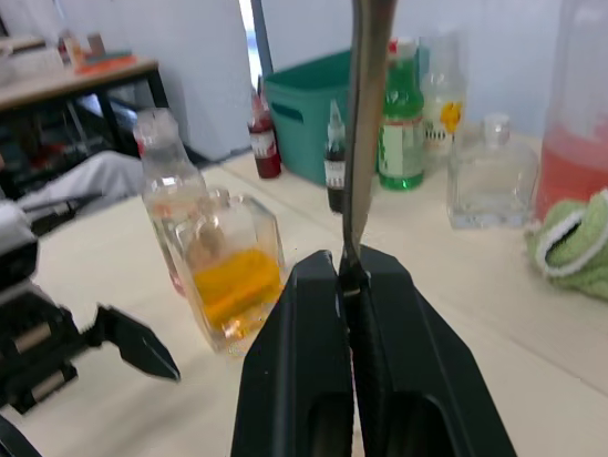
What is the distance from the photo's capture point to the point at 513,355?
1.176 ft

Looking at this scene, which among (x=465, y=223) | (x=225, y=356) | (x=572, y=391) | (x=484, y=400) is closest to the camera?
(x=484, y=400)

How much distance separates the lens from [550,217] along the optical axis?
39.9 centimetres

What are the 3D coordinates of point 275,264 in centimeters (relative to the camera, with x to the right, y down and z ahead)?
(-2.7, 3.3, 40.2)

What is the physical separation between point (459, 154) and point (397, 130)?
0.321 feet

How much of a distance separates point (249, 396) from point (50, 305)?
0.772 feet

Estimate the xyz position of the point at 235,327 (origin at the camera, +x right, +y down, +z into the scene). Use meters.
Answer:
(-0.064, 0.092, 0.406)

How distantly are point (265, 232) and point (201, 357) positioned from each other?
0.436 ft

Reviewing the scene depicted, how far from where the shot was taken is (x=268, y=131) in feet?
2.172

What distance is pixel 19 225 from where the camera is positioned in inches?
8.61

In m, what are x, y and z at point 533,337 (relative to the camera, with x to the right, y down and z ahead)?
(0.195, 0.093, 0.371)

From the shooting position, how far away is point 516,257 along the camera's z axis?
46.0 centimetres

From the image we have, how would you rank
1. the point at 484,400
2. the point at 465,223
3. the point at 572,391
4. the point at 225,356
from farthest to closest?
the point at 465,223
the point at 225,356
the point at 572,391
the point at 484,400

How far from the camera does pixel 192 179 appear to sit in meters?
0.419

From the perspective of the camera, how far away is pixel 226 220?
0.370 metres

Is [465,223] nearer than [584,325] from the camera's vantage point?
No

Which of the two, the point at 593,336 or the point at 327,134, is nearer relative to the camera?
the point at 593,336

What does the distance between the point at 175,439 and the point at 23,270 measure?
0.595 feet

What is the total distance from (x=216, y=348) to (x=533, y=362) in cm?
27.1

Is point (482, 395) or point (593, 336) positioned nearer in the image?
point (482, 395)

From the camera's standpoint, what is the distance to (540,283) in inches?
16.67

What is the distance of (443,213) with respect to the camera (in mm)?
547

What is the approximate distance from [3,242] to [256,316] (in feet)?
0.790
